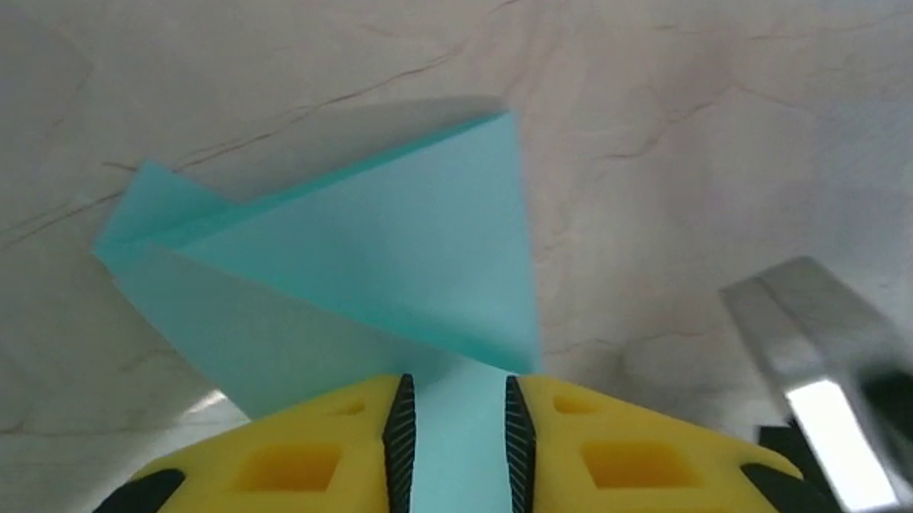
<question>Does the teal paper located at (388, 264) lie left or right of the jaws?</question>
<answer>left</answer>
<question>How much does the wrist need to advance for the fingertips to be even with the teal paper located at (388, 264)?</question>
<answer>2.9cm</answer>
